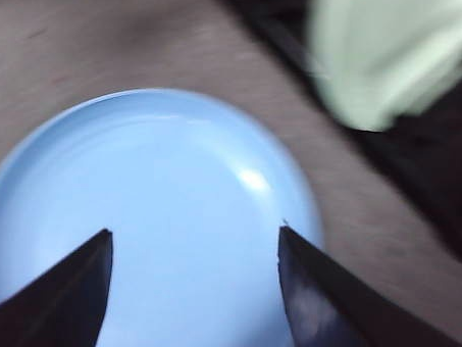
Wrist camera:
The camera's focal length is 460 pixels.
In gripper-forward terms, how far away is the blue plate at (157, 197) from the tips? 15.8 cm ahead.
From the wrist camera, does the blue plate at (157, 197) show up left or right of the gripper? Left, no doubt.
